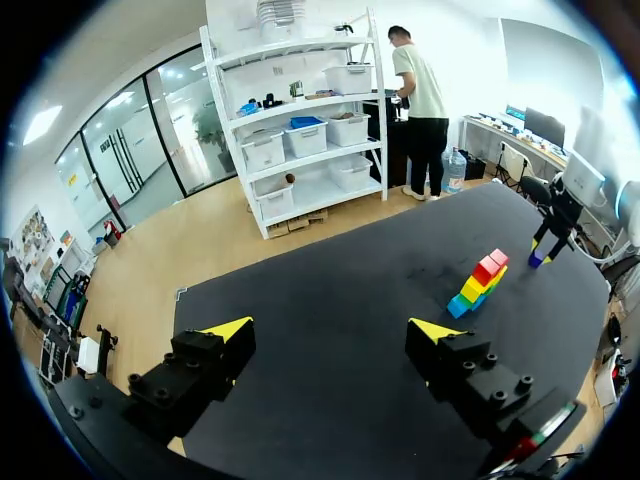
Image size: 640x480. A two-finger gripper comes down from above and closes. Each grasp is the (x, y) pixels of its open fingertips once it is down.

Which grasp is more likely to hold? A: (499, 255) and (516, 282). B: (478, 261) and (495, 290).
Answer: B

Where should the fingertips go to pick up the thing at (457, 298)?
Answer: [[477, 261], [500, 285]]

